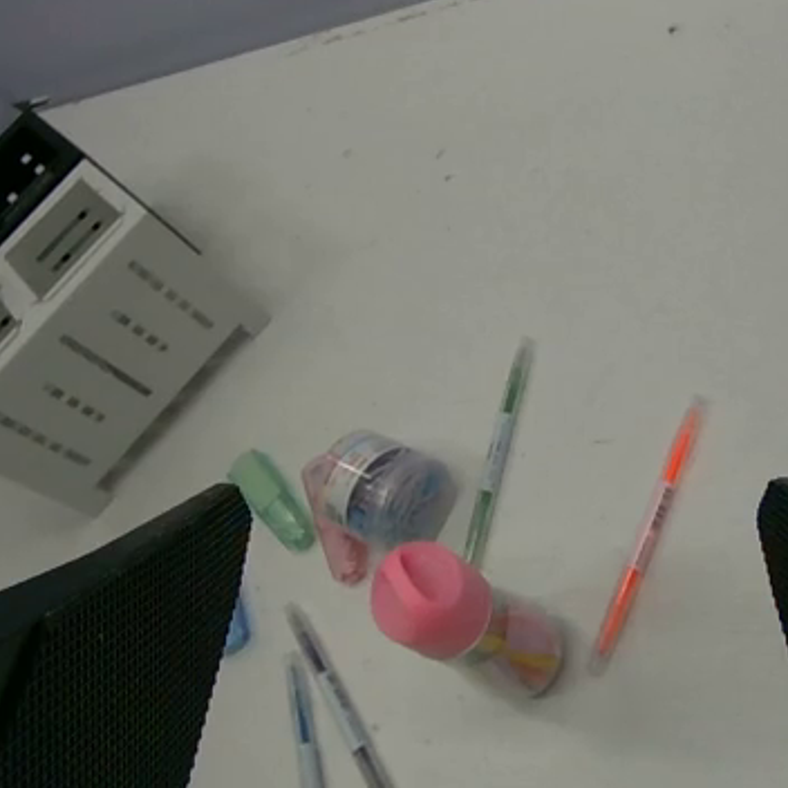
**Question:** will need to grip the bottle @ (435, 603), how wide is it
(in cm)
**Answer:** About 3.3 cm.

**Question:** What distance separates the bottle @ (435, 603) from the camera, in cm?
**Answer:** I'd say 34.2 cm.

